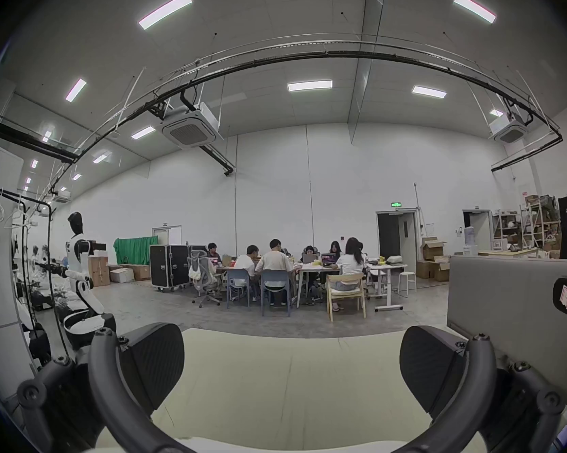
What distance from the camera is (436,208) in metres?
5.344

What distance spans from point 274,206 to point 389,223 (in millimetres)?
4103

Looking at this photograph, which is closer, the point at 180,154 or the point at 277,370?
the point at 277,370

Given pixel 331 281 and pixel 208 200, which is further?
pixel 208 200

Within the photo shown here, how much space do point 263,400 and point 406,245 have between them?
695.1 centimetres

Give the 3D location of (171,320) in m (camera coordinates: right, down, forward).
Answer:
(-1.868, 1.530, 2.609)

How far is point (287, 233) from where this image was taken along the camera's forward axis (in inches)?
242.39

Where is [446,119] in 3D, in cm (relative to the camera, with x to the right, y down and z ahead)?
(613.5, -422.4, 484.8)

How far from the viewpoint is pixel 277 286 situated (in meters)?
3.091

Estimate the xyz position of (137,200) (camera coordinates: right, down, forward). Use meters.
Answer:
(-6.844, -1.252, 7.380)

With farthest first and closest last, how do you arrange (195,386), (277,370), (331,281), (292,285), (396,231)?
(396,231) → (292,285) → (331,281) → (277,370) → (195,386)

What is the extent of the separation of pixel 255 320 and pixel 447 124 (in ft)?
30.379

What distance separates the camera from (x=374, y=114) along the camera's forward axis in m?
5.564

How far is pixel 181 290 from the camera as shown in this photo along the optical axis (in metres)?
4.883

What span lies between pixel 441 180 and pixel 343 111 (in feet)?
14.287

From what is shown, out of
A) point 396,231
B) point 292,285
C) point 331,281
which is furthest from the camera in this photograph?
point 396,231

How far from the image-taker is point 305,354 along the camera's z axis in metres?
0.978

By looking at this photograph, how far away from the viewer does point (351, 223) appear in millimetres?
5841

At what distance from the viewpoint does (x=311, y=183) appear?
618.6 centimetres

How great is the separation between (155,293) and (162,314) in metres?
2.061

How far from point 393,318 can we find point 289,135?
6.417 metres

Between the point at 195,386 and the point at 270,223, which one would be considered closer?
the point at 195,386

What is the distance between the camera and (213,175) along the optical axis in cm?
684.9
